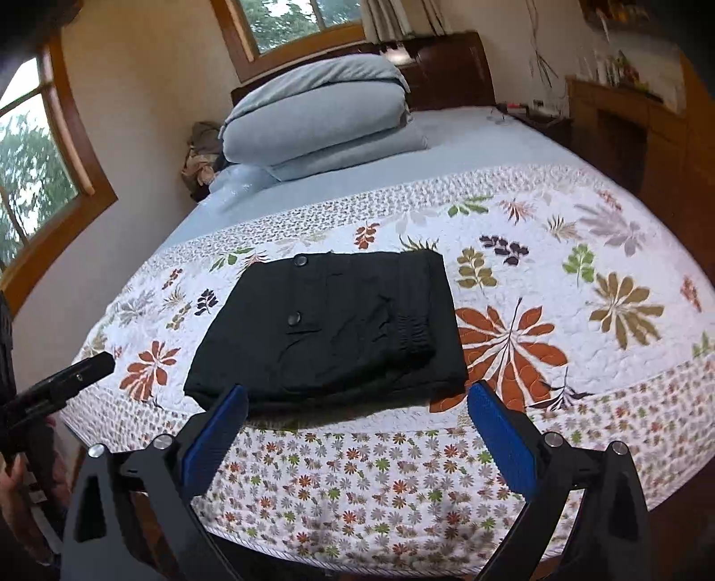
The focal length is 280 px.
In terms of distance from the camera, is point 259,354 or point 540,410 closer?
point 540,410

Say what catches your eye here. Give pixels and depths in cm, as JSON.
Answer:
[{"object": "pants", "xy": [331, 326], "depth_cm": 30.0}, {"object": "elastic waistband", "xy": [411, 331], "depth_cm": 25.8}]

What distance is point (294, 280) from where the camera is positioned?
0.355 metres

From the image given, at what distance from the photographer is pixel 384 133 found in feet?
2.820

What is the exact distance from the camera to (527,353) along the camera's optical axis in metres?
0.267

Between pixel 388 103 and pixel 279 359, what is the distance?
918 mm

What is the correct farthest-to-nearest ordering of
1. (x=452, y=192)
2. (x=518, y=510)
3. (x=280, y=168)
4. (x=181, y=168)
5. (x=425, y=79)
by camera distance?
(x=181, y=168) → (x=425, y=79) → (x=280, y=168) → (x=452, y=192) → (x=518, y=510)

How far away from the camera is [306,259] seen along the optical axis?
36.6 centimetres

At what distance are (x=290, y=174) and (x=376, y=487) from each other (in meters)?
1.096

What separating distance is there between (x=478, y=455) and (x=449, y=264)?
289 mm

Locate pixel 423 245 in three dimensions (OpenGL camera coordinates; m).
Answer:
(0.121, 0.104, -0.478)

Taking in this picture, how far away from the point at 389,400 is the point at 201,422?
0.759ft

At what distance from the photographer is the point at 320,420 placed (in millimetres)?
296

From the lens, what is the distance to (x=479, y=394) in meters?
0.104

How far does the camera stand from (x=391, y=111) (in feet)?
2.576

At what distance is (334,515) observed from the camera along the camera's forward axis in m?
0.215

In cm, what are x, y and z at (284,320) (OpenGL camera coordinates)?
(-8.8, -2.1, -32.9)

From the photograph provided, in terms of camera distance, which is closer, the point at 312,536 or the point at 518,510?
the point at 518,510
